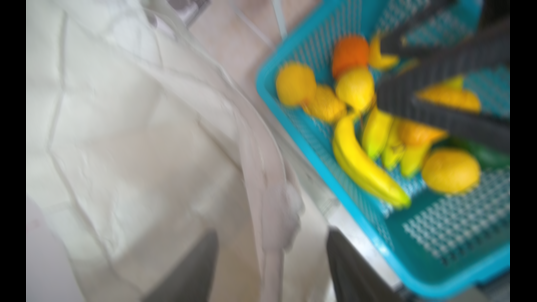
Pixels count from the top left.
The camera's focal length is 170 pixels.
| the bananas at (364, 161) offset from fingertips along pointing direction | 15.3 centimeters |
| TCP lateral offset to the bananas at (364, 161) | right 14.4 centimeters |
